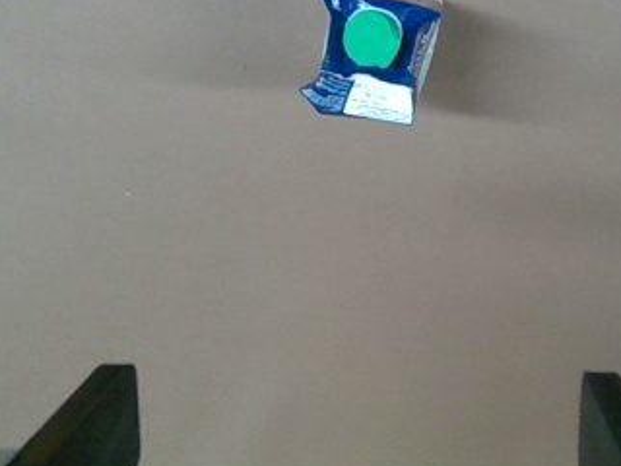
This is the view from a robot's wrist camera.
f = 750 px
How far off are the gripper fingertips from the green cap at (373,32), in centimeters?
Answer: 28.2 cm.
